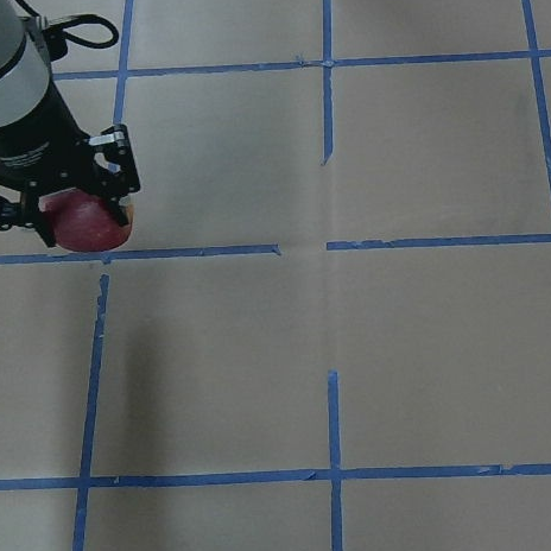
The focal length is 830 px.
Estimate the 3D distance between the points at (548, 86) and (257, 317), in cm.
42.8
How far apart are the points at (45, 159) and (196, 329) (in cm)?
28.9
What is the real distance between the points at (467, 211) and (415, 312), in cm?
13.2
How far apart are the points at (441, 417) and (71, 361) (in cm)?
37.7
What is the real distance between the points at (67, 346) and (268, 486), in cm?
25.8
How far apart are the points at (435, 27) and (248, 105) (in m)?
0.24
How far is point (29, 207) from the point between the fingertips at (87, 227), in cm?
7.7
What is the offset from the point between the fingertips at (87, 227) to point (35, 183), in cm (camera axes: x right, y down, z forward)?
-1.6, -3.1, -9.4
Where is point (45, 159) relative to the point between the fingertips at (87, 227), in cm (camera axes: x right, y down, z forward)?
0.5, -4.5, -13.3
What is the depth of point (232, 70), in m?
0.98
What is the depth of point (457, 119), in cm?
94.1
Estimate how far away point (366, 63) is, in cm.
98.1
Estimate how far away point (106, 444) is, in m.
0.81
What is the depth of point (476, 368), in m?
0.82
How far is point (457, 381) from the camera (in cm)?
81.4
